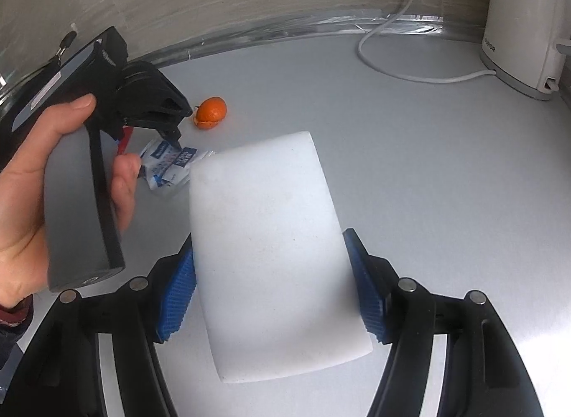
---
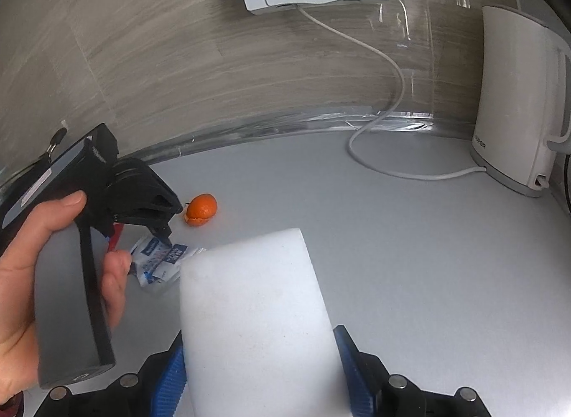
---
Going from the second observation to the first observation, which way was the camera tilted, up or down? Down
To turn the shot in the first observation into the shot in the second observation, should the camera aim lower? No
